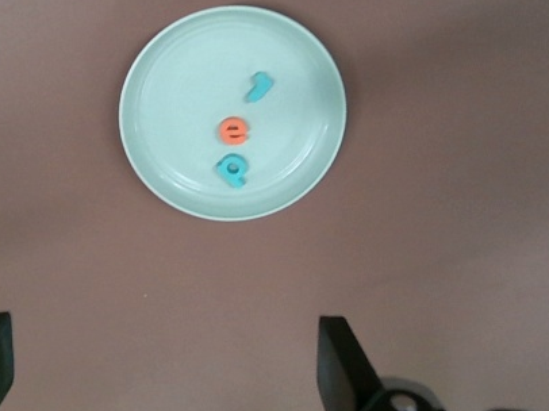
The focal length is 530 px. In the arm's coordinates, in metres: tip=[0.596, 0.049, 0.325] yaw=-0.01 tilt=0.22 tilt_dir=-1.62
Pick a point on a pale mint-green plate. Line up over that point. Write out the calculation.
Pale mint-green plate: at (188, 81)
Spot straight below the gripper: (190, 86)
Error right in the picture ≈ -0.001 m
Error up in the picture ≈ 0.004 m
Picture right, in the arm's axes = (cos(yaw), sin(yaw)) = (cos(-0.01), sin(-0.01)) = (1.000, -0.010)
Picture up, in the arm's axes = (-sin(yaw), cos(yaw)) = (0.010, 1.000)
Move = error right × picture right + error up × picture up = -0.001 × (1.000, -0.010) + 0.004 × (0.010, 1.000) = (-0.001, 0.004) m
New position = tip + move = (0.596, 0.049) + (-0.001, 0.004) = (0.595, 0.053) m
Length of the move = √((-0.001)² + 0.004²) = 0.004 m
Already lined up (within 0.02 m)? 0.004 < 0.02, so yes
